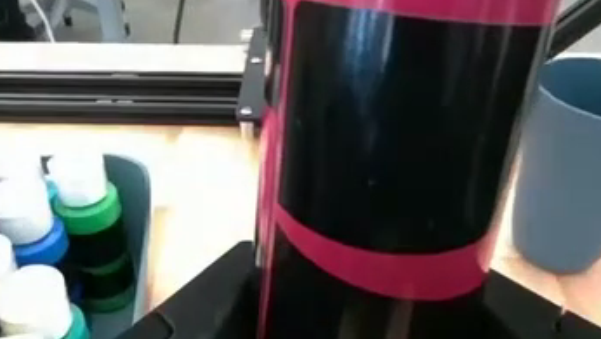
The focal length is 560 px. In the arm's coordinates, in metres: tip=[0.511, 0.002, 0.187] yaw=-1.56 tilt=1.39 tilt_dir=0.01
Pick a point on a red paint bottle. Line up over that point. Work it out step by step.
Red paint bottle: at (407, 169)
Where the gripper would land: below the picture
Offset right in the picture ~ 0.003 m
Offset up in the picture ~ -0.027 m (measured in the arm's xy plane; from this camera angle, the point appears above the landing spot)
Picture right, in the arm's axes = (cos(yaw), sin(yaw)) = (cos(-1.56), sin(-1.56)) = (0.011, -1.000)
Picture up, in the arm's axes = (-sin(yaw), cos(yaw)) = (1.000, 0.011)
Move = offset right * picture right + offset up * picture up = 0.003 * (0.011, -1.000) + (-0.027) * (1.000, 0.011) = (-0.027, -0.003) m
New position = tip + move = (0.511, 0.002) + (-0.027, -0.003) = (0.484, -0.001) m
Distance to move = sqrt((-0.027)**2 + (-0.003)**2) = 0.027 m
Lined up before moving (within 0.02 m)? 0.027 >= 0.02, so no
